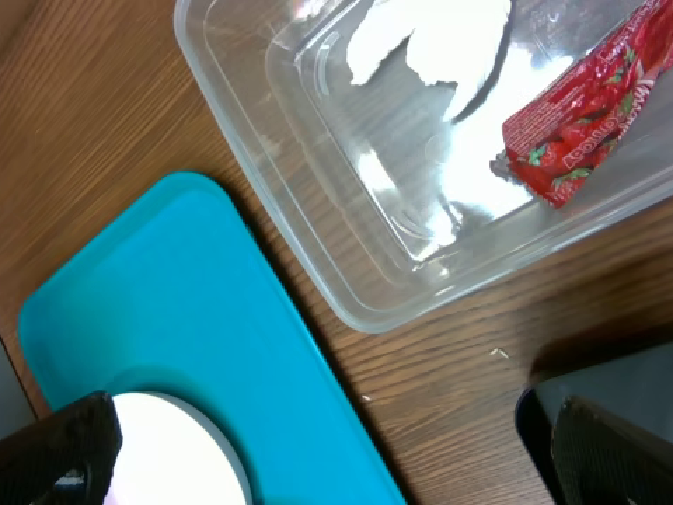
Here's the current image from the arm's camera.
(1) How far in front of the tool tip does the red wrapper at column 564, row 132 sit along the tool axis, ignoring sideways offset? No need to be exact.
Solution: Around 15 centimetres forward.
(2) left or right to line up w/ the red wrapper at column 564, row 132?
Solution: Right, judging by the image.
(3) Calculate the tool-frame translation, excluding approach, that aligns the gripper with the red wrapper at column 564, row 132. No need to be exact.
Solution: Move the gripper 11 centimetres right and 3 centimetres up.
